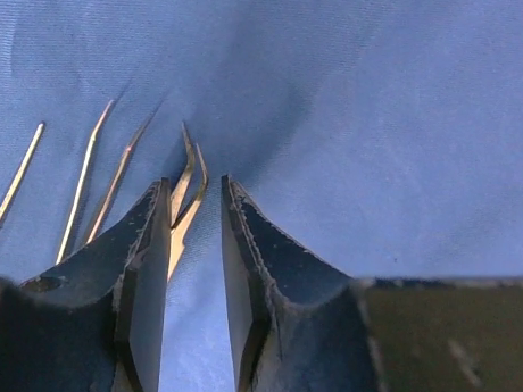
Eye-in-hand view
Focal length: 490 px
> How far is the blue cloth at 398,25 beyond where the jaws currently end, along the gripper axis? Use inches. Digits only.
1.4
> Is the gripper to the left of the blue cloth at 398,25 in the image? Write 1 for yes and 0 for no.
1
